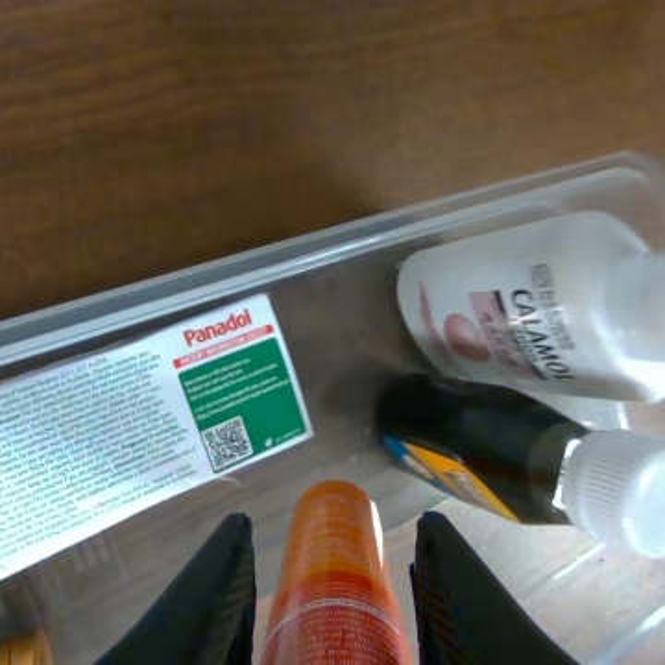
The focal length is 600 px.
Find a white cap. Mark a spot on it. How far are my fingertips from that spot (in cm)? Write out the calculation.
Where the fingertips would meet: pixel (334, 545), depth ~ 9.5 cm
White cap: pixel (632, 477), depth ~ 14.7 cm
Ahead = object depth - fingertip depth = 14.7 - 9.5 = 5.2 cm
Right of the fingertips ~ 7.3 cm
Down from the fingertips ~ 0.2 cm
Straight-line distance = sqrt(ahead**2 + right**2 + down**2) = sqrt(5.2**2 + 7.3**2 + 0.2**2) = 9.0 cm
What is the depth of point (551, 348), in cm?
18.0
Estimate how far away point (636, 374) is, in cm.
16.6
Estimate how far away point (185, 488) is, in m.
0.183
